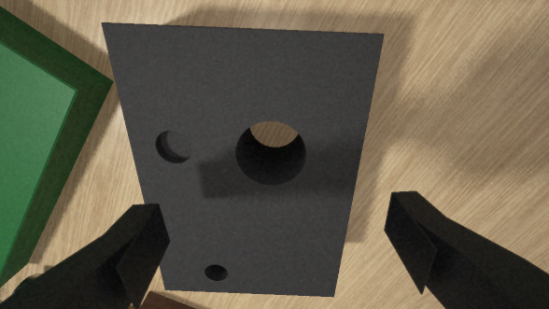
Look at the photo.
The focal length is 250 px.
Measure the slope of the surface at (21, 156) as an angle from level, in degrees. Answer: 0
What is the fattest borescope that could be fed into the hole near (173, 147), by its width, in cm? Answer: 1.6
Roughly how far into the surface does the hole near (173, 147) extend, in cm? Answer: 0.5
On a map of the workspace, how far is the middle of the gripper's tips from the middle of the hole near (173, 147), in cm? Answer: 5.1
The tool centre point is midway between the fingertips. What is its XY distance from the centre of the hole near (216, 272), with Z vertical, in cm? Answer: 7.1
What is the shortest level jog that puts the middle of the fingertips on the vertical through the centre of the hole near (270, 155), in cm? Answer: 1.6
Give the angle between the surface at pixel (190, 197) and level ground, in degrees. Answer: 0
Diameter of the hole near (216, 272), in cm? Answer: 1.4
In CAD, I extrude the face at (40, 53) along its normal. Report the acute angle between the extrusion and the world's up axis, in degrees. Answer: 90
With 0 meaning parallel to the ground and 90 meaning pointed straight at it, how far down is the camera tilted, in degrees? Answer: 65
